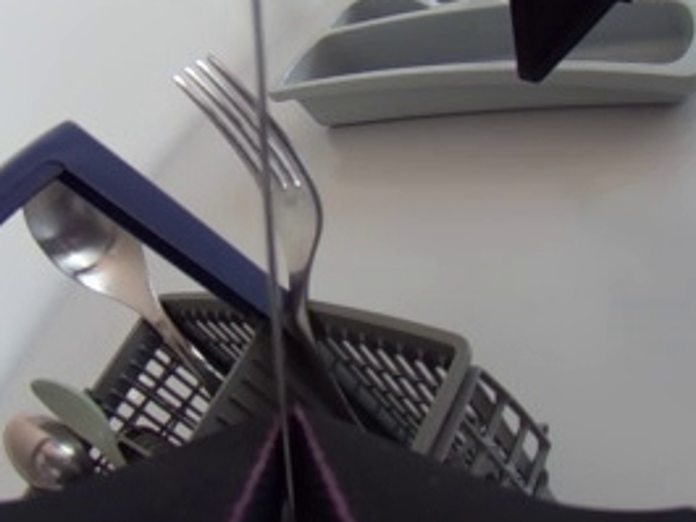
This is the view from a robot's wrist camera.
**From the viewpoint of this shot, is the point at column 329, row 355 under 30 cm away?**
Yes

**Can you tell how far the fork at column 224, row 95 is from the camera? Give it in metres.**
Close to 0.162 m.

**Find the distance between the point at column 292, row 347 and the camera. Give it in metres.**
I'd estimate 0.183 m.

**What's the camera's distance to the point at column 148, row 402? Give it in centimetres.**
21.9 cm from the camera.

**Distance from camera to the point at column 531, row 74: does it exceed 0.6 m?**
No

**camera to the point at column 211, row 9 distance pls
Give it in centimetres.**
Somewhere near 77.9 cm.

